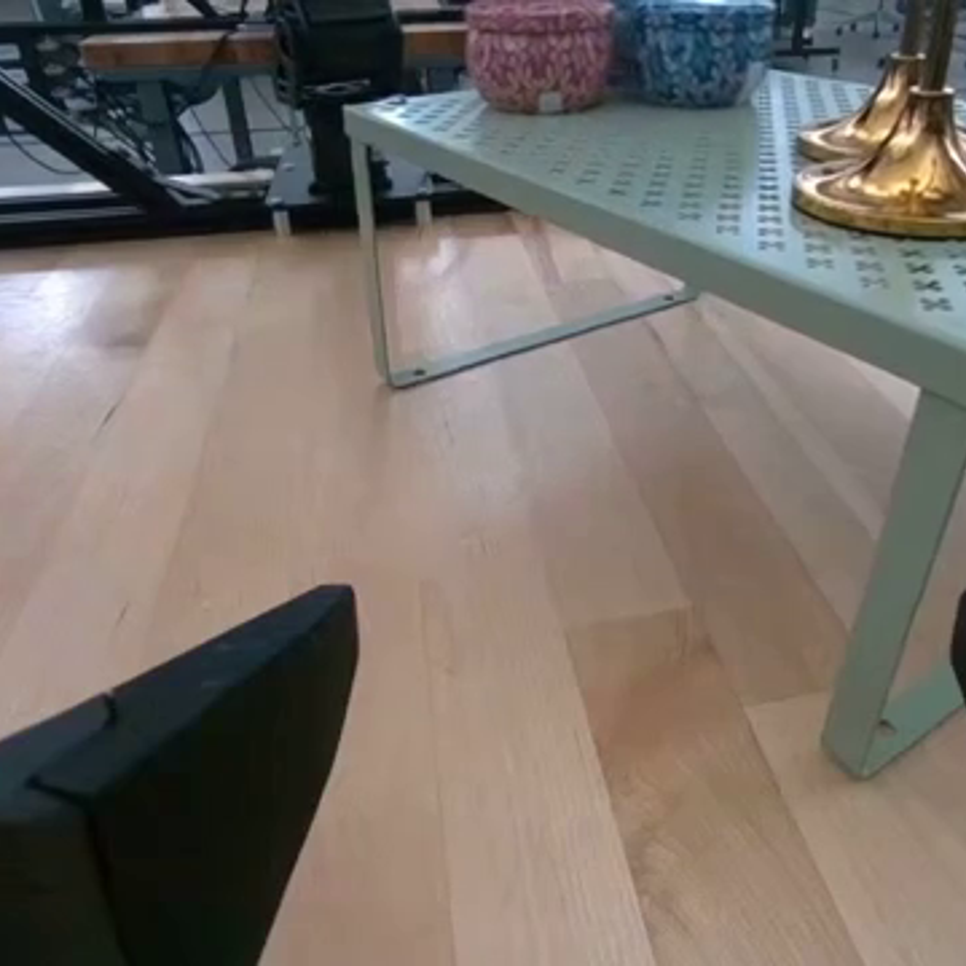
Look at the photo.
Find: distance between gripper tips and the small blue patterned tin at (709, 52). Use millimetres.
About 321 mm
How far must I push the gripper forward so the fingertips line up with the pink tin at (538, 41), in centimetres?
About 29.2 cm
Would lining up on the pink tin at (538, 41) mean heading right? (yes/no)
No
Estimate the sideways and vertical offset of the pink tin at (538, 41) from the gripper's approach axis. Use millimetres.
Left by 30 mm, up by 99 mm
